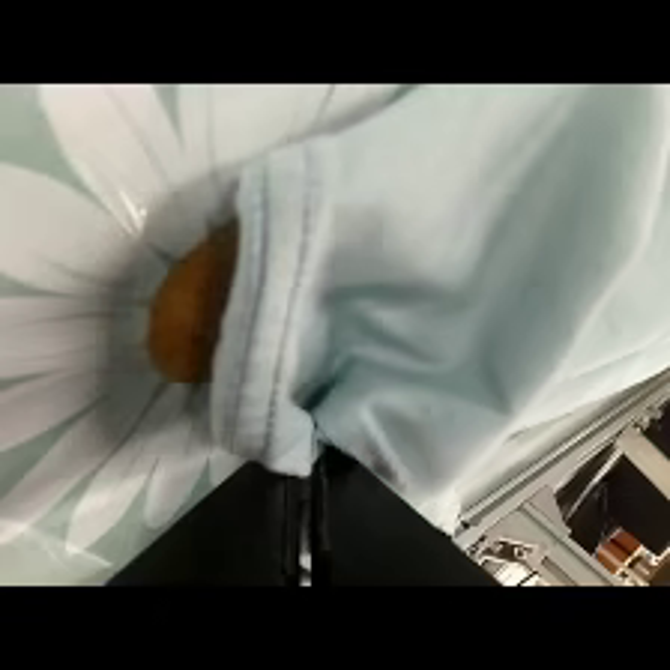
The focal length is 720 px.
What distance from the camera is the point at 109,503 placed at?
0.429ft

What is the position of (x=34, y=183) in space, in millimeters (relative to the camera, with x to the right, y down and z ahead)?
(-31, -18, 81)

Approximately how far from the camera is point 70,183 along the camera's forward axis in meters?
0.084

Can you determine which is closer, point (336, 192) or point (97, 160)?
point (97, 160)

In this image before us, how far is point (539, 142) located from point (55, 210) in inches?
3.45

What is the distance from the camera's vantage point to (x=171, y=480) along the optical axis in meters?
0.139

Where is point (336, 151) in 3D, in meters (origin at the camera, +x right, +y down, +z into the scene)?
(0.004, -0.029, 0.105)

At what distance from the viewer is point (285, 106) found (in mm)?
97

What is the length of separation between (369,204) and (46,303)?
0.051m

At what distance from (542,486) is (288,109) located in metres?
0.329

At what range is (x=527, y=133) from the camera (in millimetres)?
128

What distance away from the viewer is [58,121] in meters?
0.079

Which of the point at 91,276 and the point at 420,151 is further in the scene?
the point at 420,151

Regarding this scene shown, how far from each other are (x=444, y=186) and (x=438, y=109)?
0.014 metres

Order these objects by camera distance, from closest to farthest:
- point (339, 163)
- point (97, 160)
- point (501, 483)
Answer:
point (97, 160) → point (339, 163) → point (501, 483)

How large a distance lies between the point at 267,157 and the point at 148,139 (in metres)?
0.019

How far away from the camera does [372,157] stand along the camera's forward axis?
110 mm

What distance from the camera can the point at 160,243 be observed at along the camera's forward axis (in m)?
0.099

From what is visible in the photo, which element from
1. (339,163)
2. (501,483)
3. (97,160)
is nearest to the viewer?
(97,160)

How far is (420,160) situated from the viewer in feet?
0.380

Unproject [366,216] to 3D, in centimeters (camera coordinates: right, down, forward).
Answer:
(0.9, -2.1, 11.5)
